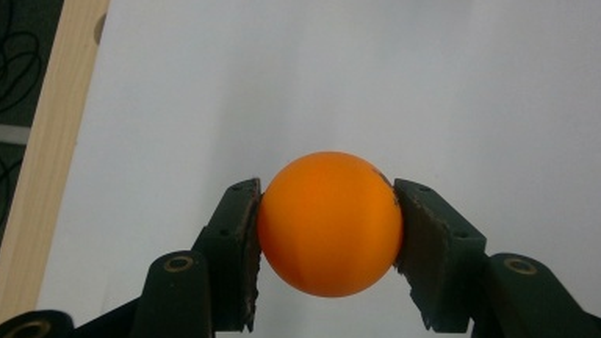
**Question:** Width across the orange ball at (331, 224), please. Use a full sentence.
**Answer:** The orange ball at (331, 224) measures 0.035 metres across.

